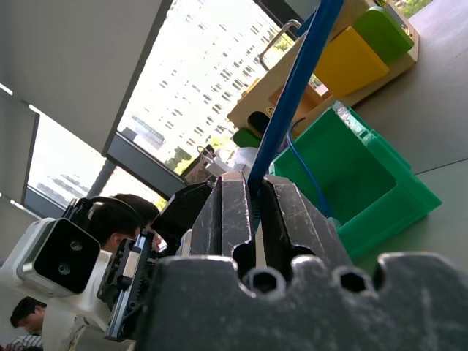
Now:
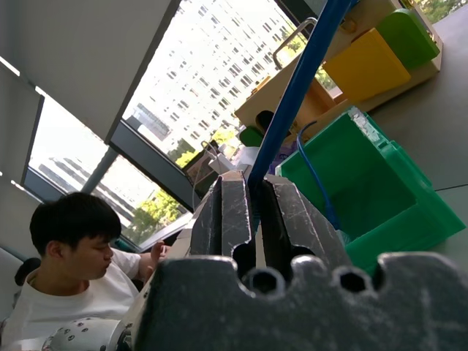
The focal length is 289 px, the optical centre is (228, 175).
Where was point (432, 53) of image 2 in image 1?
[407, 46]
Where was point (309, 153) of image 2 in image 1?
[299, 149]
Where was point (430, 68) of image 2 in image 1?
[407, 60]
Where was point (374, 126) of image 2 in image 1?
[356, 117]
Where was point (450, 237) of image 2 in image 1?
[430, 214]
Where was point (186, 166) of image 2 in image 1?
[184, 172]
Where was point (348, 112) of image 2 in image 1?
[332, 106]
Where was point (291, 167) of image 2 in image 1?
[283, 163]
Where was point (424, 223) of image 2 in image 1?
[405, 203]
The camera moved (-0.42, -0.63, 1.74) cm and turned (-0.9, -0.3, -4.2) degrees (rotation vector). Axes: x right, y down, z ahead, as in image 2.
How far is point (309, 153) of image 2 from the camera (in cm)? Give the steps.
In image 1: (299, 149)
Lens distortion: small
Corrected for the turn = (299, 149) rotated by (0.9, 0.3, 4.2) degrees = (303, 150)
Shift in x = 303 − 309 = -6 px, too small to triangulate
Depth ≈ 36.2 cm
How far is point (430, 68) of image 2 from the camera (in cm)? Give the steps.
In image 1: (407, 60)
Lens distortion: small
Corrected for the turn = (407, 60) rotated by (0.9, 0.3, 4.2) degrees = (418, 68)
Shift in x = 418 − 430 = -12 px
Pixels from centre = 418 − 228 = 190 px
Depth = (focal length × move right − pixels from centre × move ahead) ÷ shift = (289 × (-0.42) − 190 × 1.74) ÷ (-12) = (-121.38 − 330.6) ÷ (-12) = -451.98 ÷ (-12) = 37.7 cm
